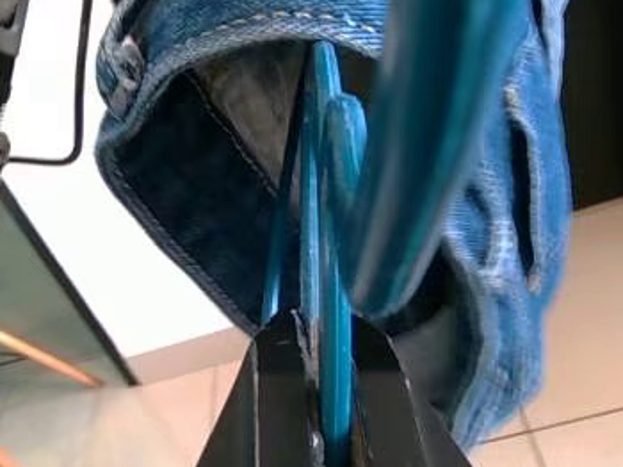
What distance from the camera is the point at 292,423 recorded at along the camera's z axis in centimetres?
7.7

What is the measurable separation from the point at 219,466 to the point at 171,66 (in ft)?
0.320

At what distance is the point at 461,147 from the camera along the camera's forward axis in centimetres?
8.1

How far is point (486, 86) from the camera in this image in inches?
3.15

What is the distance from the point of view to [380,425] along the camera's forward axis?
0.247 ft

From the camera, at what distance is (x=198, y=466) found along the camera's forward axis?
3.19 inches

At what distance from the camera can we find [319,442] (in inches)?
2.95

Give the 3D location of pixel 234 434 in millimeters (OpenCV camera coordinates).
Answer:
(-9, 22, 79)

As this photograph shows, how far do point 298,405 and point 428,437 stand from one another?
0.55 inches

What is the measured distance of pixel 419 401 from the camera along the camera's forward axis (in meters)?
0.081

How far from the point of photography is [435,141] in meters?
0.080

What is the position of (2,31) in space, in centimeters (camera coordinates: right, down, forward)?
(-15.2, -10.0, 34.5)

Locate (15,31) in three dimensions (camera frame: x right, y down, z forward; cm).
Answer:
(-14.9, -10.2, 35.3)

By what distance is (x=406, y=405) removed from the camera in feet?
0.259

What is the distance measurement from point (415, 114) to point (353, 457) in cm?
3.7
